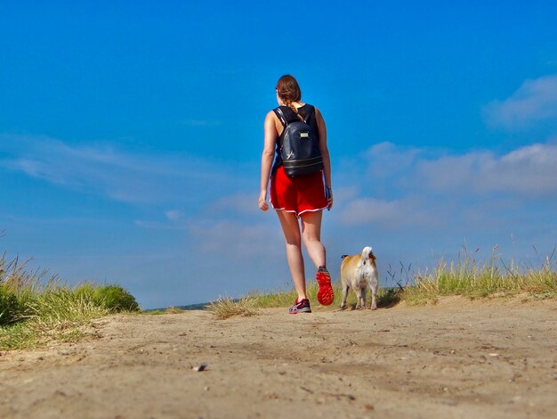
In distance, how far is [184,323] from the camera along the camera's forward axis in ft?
23.2

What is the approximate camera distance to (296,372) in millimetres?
3666

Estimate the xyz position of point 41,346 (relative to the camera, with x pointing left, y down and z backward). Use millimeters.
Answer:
(2112, 1216, -5500)

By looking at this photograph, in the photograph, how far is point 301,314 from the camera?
7.79 metres

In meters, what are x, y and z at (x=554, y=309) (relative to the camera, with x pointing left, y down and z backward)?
(-3.23, 1.17, -7.22)

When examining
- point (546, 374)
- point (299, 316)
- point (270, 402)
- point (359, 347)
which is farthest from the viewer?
point (299, 316)

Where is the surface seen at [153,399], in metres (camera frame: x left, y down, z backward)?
(0.62, 0.94, -3.04)

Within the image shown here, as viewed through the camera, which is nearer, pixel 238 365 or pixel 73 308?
pixel 238 365

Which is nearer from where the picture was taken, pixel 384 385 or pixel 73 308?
pixel 384 385

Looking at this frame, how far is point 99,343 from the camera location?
5.23 meters

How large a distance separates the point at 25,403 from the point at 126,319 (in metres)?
4.55

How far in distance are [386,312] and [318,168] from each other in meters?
2.05

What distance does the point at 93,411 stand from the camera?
2914 mm

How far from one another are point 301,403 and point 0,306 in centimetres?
693

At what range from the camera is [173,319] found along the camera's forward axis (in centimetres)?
778

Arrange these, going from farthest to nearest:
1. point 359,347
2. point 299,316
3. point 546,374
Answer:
point 299,316
point 359,347
point 546,374

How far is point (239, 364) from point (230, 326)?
255 cm

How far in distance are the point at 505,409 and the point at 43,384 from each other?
2.49m

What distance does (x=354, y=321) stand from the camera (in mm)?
6691

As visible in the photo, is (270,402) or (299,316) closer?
(270,402)

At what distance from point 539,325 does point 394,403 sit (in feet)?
11.0

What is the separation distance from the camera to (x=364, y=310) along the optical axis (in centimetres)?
856

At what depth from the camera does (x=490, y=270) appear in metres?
9.54
